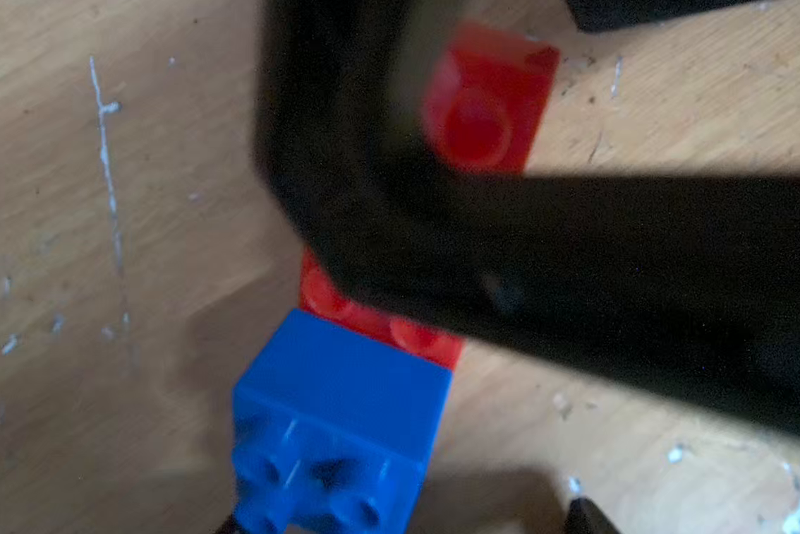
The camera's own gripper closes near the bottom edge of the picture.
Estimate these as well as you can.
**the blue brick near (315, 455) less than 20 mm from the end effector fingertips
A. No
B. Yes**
A. No

